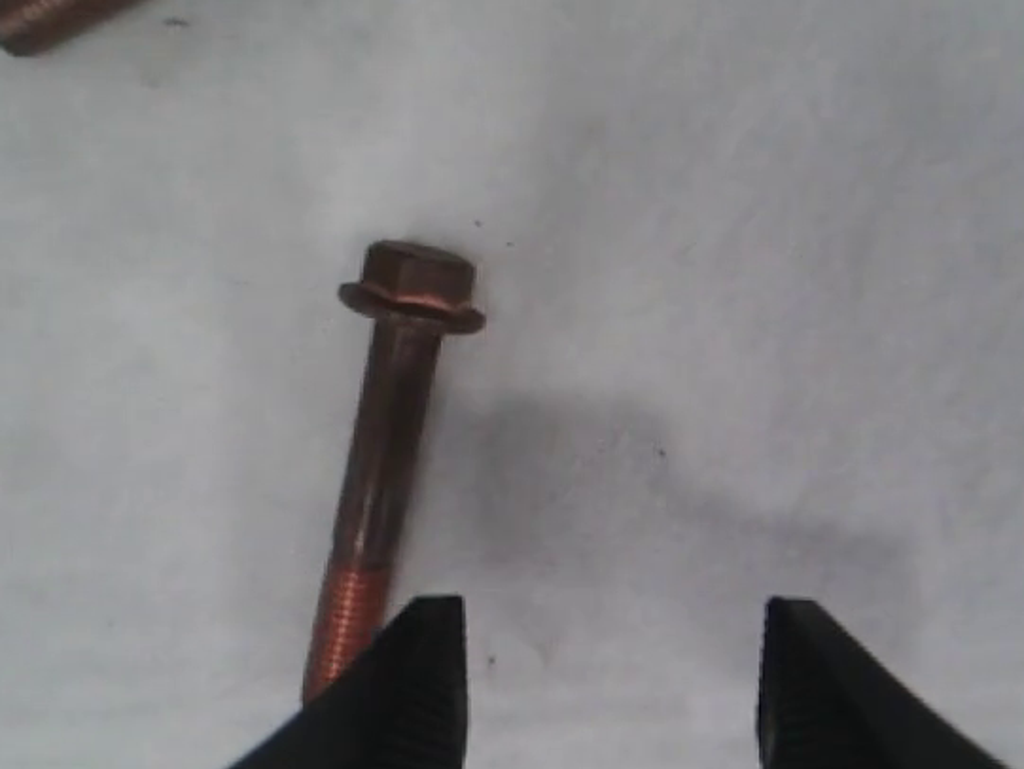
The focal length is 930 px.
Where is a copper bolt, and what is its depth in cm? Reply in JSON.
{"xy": [390, 464], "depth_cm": 13.7}
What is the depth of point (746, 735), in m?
0.152
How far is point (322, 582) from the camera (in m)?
0.147
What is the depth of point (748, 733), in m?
0.152
